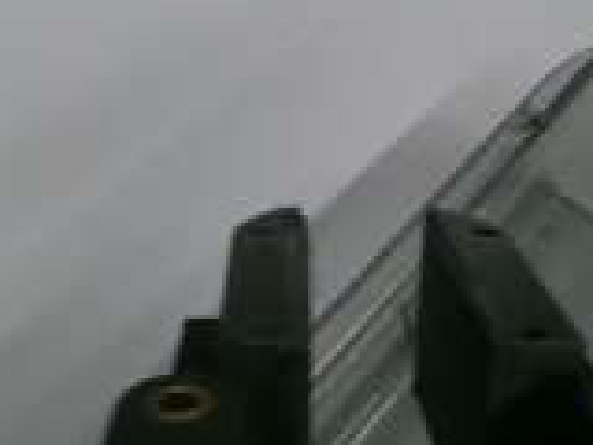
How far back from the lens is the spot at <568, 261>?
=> It's about 19.6 centimeters away.
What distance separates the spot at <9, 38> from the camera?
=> Around 20.1 centimeters.
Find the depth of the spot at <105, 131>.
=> It's roughly 19.3 centimeters from the lens.
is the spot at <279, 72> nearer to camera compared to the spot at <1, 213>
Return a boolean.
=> False
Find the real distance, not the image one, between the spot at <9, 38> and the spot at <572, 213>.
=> Around 14.8 centimeters, point to point.
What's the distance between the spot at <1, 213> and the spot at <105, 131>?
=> The distance is about 3.1 centimeters.
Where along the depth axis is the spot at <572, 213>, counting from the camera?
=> Estimated at 20.2 centimeters.
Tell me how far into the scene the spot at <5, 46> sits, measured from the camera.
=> Roughly 20.0 centimeters.
